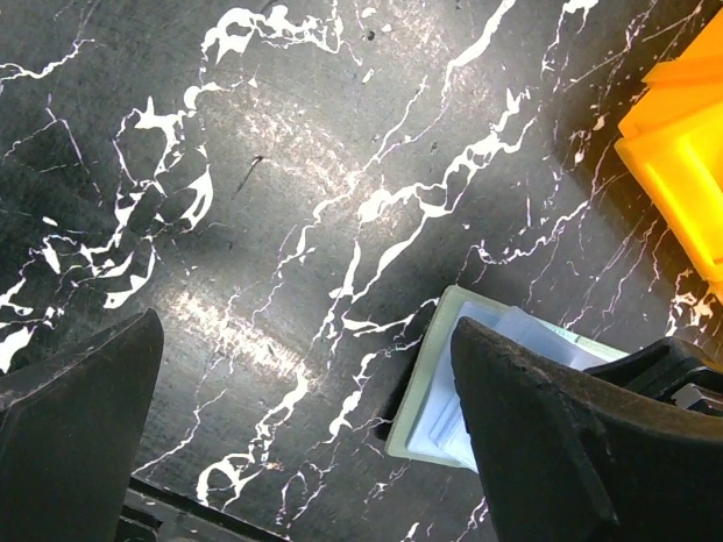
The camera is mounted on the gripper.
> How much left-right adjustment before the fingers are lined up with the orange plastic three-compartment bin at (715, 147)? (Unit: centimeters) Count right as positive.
26
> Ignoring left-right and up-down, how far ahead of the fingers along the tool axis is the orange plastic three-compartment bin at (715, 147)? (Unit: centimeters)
18
